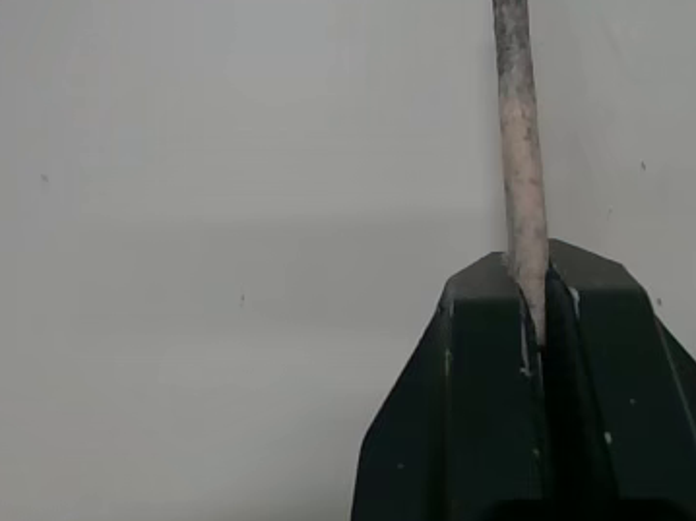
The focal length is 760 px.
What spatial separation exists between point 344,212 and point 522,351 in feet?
0.148

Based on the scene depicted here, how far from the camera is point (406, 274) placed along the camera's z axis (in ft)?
0.338

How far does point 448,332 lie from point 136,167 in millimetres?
62

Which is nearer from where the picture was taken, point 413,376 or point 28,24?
point 413,376

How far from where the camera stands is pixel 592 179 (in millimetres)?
105

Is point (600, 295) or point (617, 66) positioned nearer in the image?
point (600, 295)

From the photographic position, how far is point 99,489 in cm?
10.0

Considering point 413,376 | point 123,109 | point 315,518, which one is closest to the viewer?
point 413,376

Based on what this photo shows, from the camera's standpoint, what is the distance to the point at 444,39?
4.54 inches

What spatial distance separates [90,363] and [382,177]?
0.046 m

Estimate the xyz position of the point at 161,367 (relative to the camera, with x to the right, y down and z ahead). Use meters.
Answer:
(-0.024, 0.014, 0.104)

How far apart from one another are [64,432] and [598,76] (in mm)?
89

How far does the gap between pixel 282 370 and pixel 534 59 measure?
2.32 inches

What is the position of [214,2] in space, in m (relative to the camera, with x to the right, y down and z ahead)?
(-0.021, -0.041, 0.123)

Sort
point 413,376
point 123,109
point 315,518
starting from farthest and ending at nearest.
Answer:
point 123,109 > point 315,518 > point 413,376

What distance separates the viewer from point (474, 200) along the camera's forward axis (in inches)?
4.14

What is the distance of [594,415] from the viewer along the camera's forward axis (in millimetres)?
63

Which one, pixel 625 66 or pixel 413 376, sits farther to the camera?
pixel 625 66

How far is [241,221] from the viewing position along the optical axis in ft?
0.359

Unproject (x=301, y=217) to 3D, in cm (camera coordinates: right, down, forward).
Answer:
(-0.6, -0.6, 10.8)

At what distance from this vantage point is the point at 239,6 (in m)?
0.122

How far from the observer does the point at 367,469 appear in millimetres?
65
